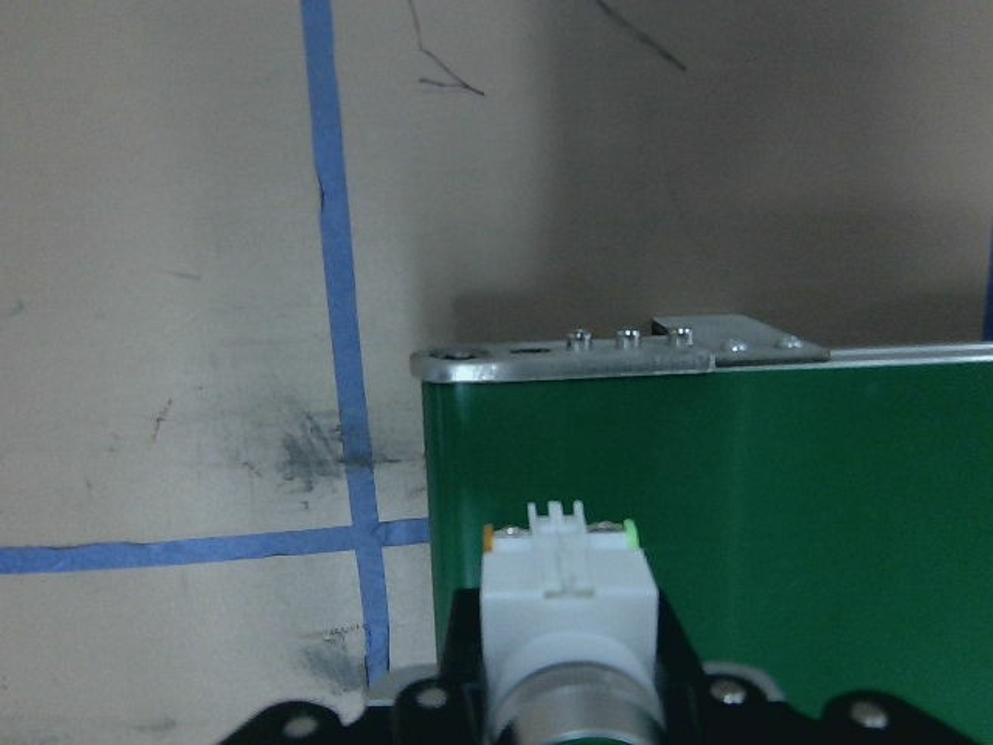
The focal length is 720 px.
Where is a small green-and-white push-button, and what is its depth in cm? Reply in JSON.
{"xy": [562, 596], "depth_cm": 11.9}
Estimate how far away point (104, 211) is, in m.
0.246
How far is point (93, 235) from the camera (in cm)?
24.8
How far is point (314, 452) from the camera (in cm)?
26.8
